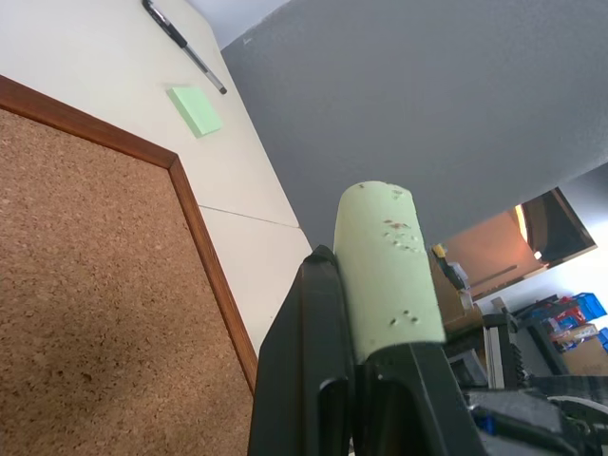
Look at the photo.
Operator: I'd like to know how much farther the note located at (195, 110) is than the spot at (20, 431) from where the camera is. Report lengths in centimeters. Answer in a sentence.
Robot: My estimate is 27.3 centimeters.
Operator: If I drew a straight line from the spot at (48, 273) to the spot at (122, 150), how long would it be? Report lengths in centimeters. Tell me briefly.
Robot: approx 11.1 centimeters
Operator: What depth would a depth sensor at the camera report for the spot at (122, 150)? Report lengths in centimeters. Tell me briefly.
Robot: Roughly 23.7 centimeters from the viewpoint.
Operator: closer to camera: the spot at (220, 196) or the spot at (207, 437)? Tell me briefly.
Robot: the spot at (207, 437)
Operator: quick check: the spot at (151, 206) or the spot at (48, 273) closer to cam? Tell me briefly.
Robot: the spot at (48, 273)
Operator: What is the distance between the note located at (195, 110) and the spot at (151, 206), measured point to point? Report lengths in centimeters. Tell me briefly.
Robot: Looks like 18.8 centimeters.
Operator: Estimate how far from the lens the spot at (128, 344) is. Report lengths in centimeters. Answer in a sentence.
Robot: I'd estimate 16.9 centimeters.
